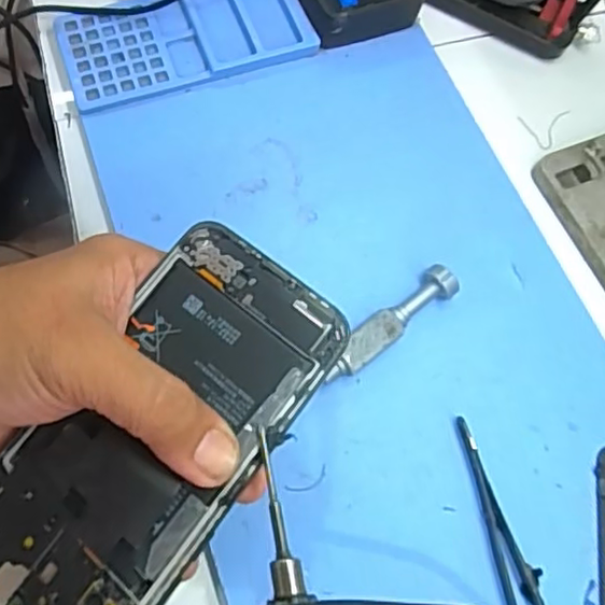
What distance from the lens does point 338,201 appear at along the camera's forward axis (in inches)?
14.50

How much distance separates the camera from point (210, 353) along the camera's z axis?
0.248 meters

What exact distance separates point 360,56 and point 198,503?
0.916 ft

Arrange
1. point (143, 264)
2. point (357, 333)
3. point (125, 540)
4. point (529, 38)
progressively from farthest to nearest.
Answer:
point (529, 38), point (357, 333), point (143, 264), point (125, 540)

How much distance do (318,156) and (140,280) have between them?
159 millimetres

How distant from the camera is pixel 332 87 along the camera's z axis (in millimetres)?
388

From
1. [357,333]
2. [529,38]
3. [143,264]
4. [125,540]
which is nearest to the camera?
[125,540]

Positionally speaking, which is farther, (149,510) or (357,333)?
(357,333)

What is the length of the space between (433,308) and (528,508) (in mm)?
96

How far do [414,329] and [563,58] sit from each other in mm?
217

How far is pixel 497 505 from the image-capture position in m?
0.340

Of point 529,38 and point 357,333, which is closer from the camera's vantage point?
point 357,333

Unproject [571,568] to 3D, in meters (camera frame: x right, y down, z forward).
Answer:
(0.113, 0.110, 0.344)

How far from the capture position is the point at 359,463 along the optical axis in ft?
1.112

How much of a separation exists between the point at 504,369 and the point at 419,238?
0.248ft

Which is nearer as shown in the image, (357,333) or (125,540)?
(125,540)

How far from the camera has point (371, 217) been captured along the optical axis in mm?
369

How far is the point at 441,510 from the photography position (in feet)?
1.117

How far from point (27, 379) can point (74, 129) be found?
198mm

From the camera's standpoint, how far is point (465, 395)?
1.169 ft

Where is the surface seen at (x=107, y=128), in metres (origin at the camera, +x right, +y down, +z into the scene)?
(-0.112, -0.100, 0.356)

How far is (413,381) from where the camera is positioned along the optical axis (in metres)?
0.352

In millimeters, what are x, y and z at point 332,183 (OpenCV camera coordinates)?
(15, -69, 371)
